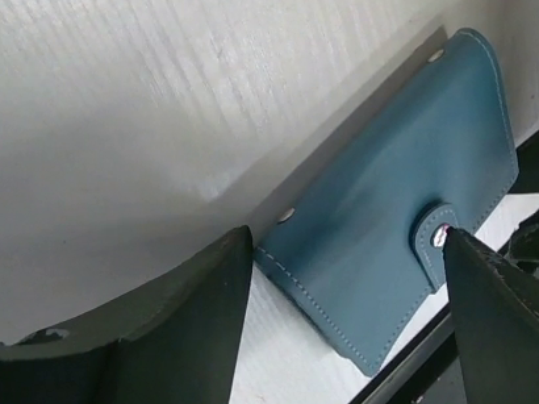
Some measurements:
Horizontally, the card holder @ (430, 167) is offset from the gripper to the right.
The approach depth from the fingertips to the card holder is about 0.030 m.
